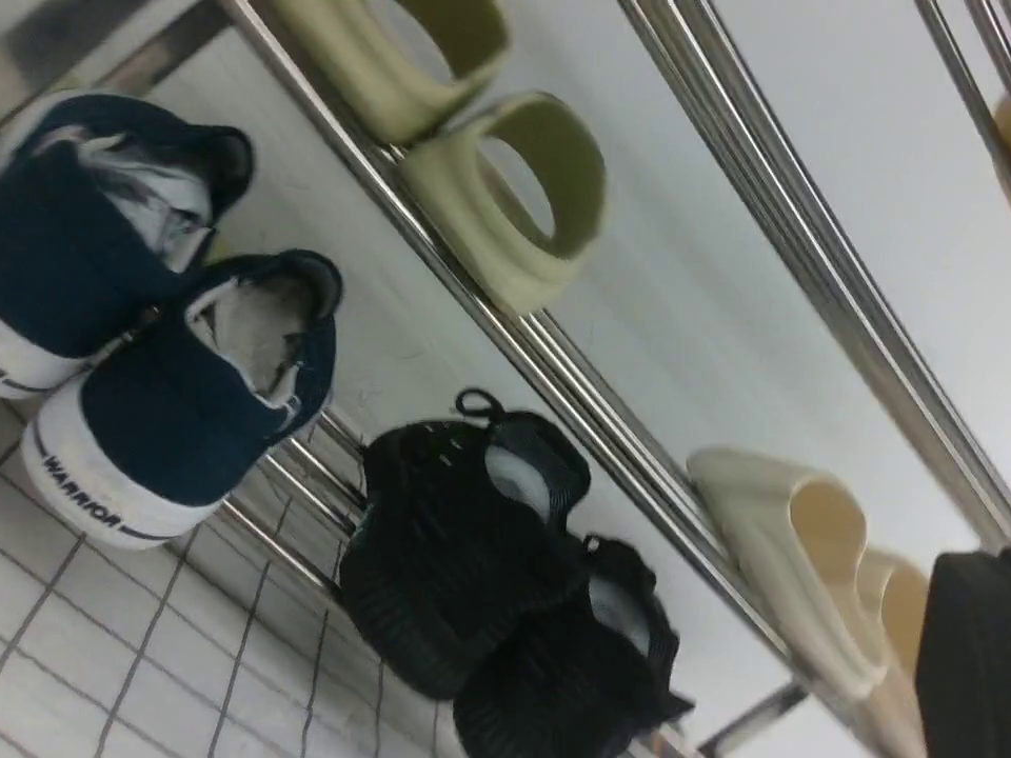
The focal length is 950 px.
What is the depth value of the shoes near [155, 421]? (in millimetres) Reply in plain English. The distance between the lens and the shoes near [155, 421] is 328mm.
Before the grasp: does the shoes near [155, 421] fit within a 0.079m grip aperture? yes
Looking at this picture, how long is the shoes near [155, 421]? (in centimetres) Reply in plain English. A ruler laid along the shoes near [155, 421] would read about 14.3cm.
